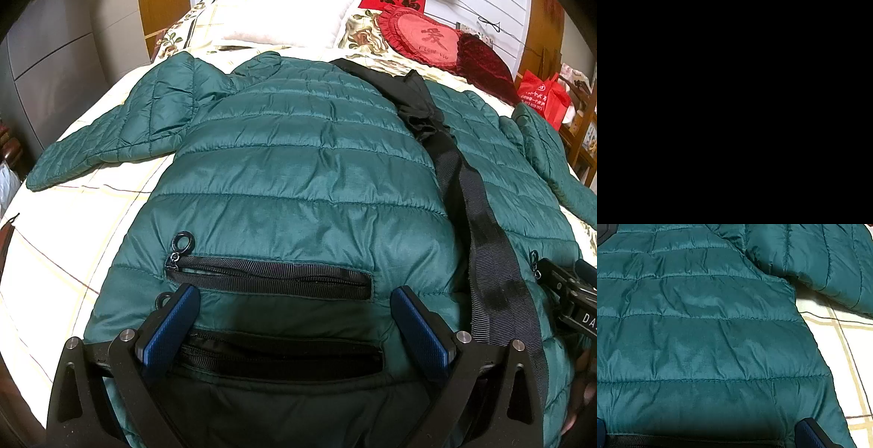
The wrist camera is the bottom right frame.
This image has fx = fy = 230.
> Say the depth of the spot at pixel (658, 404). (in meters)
0.102 meters.
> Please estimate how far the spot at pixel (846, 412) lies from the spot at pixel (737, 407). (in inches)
Estimated: 3.4 inches.
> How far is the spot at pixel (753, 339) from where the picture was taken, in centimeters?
It's roughly 14.0 centimeters from the lens.
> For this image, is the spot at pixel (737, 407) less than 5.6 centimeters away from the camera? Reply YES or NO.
NO
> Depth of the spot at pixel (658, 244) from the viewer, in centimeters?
I'd estimate 21.7 centimeters.
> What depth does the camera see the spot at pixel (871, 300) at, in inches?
Roughly 8.2 inches from the viewpoint.
